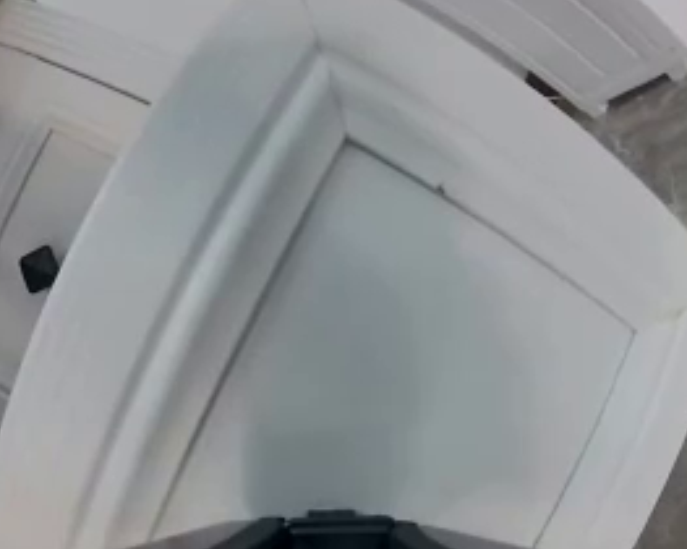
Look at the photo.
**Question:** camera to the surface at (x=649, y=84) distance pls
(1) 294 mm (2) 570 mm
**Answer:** 2

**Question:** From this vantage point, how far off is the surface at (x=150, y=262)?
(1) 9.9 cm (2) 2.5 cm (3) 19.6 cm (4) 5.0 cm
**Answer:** 1

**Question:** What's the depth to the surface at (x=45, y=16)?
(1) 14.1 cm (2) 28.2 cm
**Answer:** 2

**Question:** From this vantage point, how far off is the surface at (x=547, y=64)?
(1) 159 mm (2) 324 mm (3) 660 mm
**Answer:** 3

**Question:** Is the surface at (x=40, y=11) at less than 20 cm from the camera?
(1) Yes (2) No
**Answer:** 2

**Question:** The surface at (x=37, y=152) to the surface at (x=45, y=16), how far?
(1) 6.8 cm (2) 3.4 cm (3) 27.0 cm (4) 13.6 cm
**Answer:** 4

